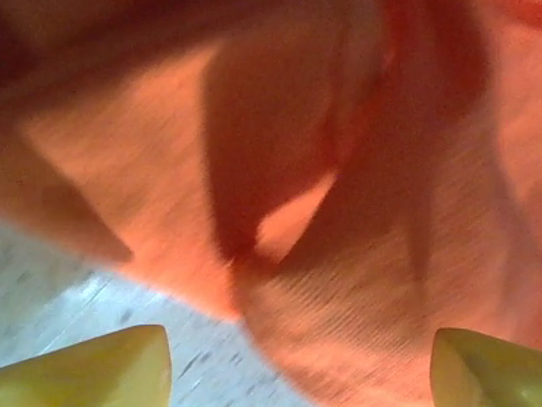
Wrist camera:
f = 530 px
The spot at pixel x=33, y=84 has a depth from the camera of 8 centimetres.
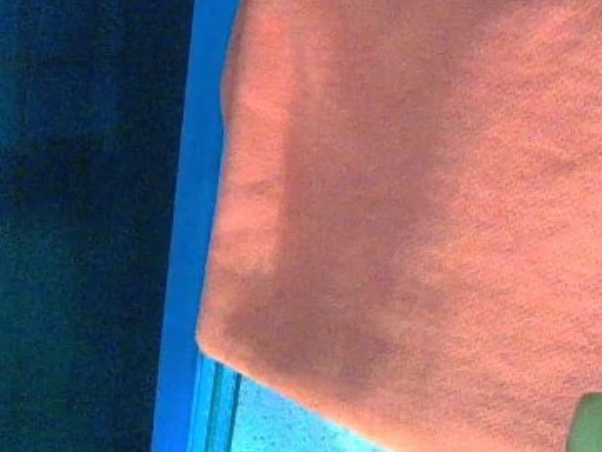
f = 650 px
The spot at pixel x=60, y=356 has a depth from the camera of 33 centimetres.
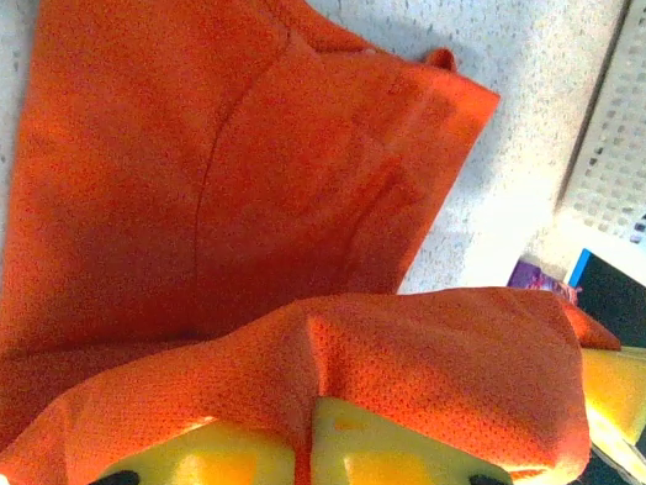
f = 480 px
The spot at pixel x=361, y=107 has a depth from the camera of 23 centimetres.
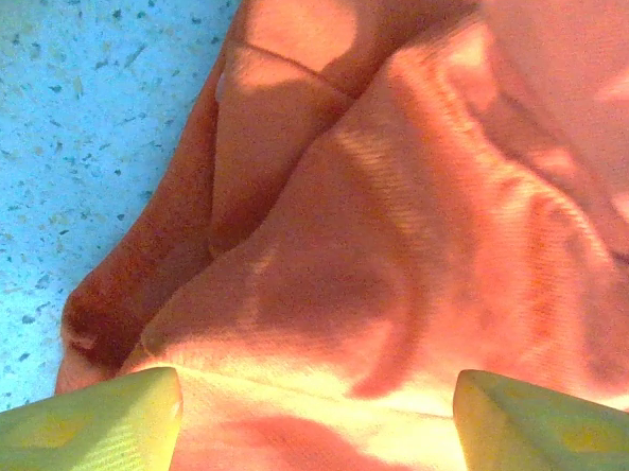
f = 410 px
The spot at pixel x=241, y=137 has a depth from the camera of 12 centimetres.
